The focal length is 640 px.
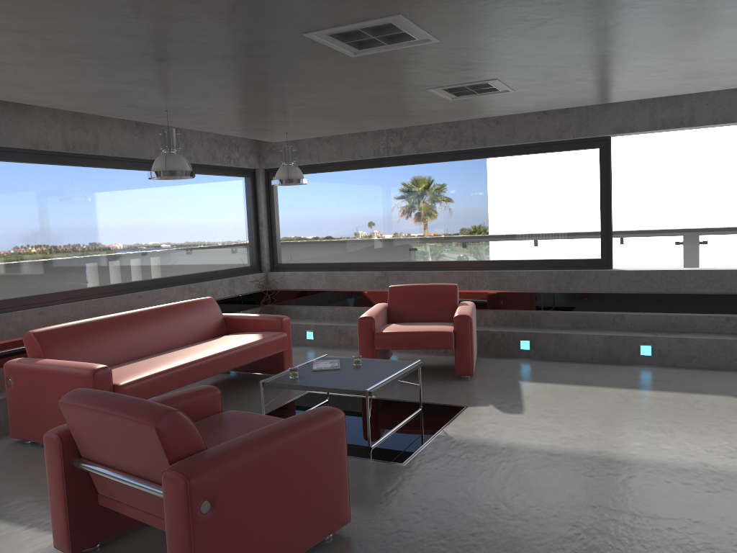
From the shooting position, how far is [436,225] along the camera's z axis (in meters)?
8.22

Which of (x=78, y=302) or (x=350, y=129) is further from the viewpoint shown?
(x=350, y=129)

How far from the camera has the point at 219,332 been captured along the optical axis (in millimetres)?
6958

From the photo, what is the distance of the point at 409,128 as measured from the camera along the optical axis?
8.06 metres

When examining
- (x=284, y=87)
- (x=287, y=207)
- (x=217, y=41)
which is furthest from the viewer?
(x=287, y=207)

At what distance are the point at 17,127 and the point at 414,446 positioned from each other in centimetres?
454

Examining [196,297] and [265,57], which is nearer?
[265,57]

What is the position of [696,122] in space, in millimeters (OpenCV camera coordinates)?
(3411, -1606, 6641)

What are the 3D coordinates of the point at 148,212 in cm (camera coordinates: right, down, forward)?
(-256, -74, 744)

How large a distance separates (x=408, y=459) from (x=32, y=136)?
14.9 ft

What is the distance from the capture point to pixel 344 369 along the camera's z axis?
17.5 ft

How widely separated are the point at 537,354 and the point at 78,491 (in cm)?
525

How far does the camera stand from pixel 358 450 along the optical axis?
4.60 meters

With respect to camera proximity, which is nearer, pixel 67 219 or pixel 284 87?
pixel 284 87

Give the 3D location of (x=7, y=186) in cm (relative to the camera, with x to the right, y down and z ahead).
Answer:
(-334, -83, 590)

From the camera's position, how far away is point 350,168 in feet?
28.3

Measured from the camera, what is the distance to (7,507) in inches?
153

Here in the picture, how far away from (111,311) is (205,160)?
2370mm

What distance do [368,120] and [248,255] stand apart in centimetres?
347

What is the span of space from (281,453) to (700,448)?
119 inches

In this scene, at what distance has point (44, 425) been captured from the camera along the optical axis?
4.89m

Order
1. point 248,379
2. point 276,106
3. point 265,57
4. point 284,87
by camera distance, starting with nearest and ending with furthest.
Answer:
point 265,57
point 284,87
point 276,106
point 248,379

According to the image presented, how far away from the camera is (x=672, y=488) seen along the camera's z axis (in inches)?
147
